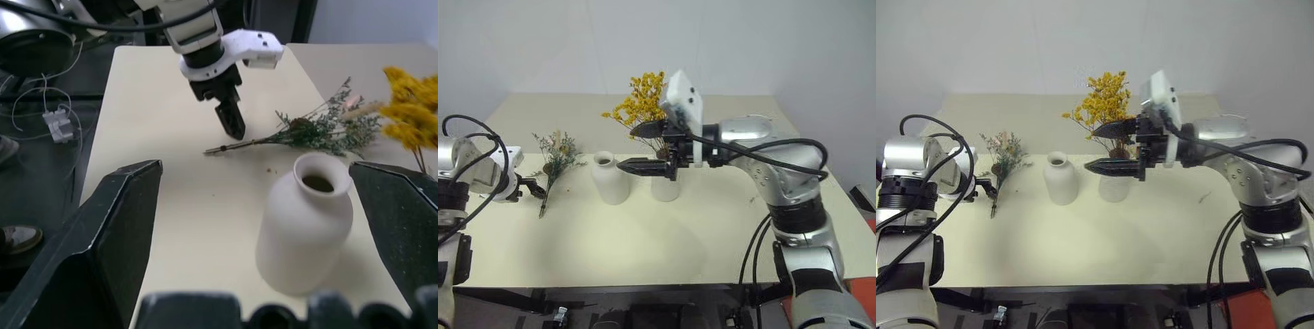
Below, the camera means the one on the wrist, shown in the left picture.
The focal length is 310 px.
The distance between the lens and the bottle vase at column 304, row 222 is 0.26 metres.
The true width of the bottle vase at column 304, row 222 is 0.08 metres.
